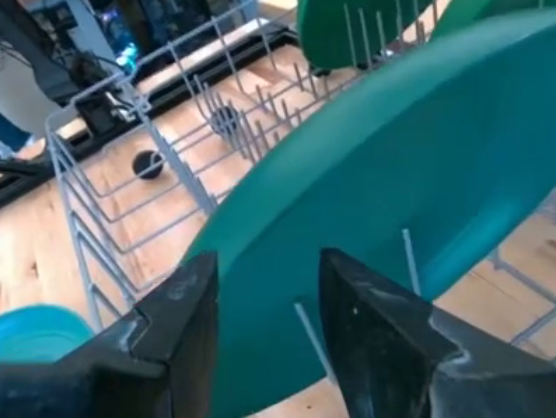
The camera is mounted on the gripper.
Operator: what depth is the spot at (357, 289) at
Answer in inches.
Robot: 3.4 inches.
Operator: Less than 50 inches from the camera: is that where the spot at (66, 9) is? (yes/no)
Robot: No.
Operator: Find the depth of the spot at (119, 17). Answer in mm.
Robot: 2554 millimeters.
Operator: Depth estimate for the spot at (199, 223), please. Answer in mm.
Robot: 537 millimeters.
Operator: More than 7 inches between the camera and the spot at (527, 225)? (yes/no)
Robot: Yes.
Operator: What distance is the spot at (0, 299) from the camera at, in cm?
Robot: 54.0 centimeters.
